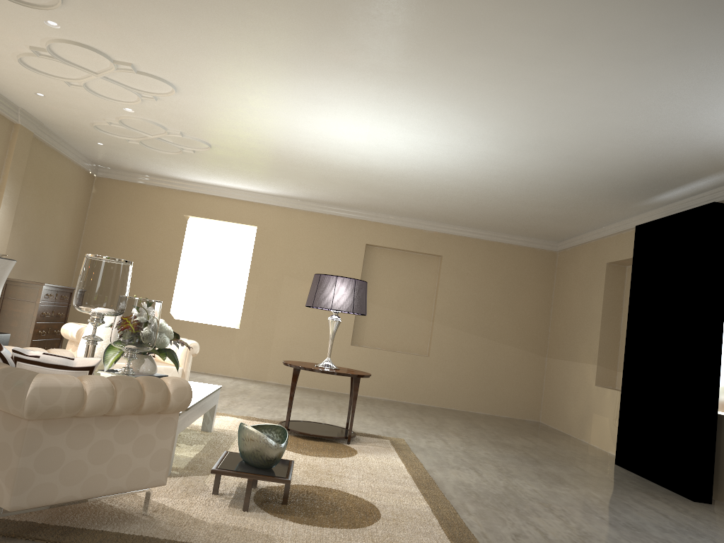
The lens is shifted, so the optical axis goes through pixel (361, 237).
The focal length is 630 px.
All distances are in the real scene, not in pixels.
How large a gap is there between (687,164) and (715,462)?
2.19m

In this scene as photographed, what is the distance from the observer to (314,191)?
24.8 ft

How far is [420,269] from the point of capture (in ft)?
27.6

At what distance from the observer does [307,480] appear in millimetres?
3257

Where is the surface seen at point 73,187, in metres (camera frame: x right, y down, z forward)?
(-3.46, -0.61, 7.52)

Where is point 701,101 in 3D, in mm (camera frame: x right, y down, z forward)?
(1905, -767, 3518)

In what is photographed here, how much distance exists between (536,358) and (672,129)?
4.79 m

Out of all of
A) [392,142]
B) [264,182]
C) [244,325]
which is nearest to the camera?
[392,142]

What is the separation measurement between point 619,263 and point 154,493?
18.3 ft

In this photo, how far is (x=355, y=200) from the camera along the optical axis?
303 inches

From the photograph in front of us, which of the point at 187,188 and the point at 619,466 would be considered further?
the point at 187,188

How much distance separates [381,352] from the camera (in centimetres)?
807

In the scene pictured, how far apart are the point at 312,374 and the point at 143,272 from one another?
2.52m

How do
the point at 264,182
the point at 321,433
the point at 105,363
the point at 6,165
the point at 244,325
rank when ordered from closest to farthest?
the point at 105,363 → the point at 321,433 → the point at 6,165 → the point at 264,182 → the point at 244,325

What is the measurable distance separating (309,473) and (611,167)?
328cm

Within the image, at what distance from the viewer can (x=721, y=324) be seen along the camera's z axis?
4517mm

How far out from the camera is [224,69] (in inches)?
163

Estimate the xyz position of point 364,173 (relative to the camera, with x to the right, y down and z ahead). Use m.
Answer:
(0.02, -0.65, 6.30)

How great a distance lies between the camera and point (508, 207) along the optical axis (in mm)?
6817

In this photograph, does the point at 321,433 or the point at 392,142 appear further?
the point at 392,142

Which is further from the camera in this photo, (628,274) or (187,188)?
(187,188)

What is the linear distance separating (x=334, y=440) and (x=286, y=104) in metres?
2.47

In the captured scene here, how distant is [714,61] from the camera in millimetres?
3057
